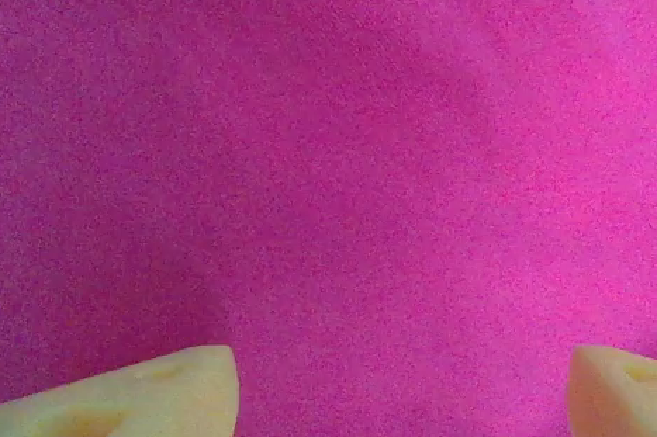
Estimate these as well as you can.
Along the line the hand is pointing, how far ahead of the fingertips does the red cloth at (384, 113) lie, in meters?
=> 0.045 m
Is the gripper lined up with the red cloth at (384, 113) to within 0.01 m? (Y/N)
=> N
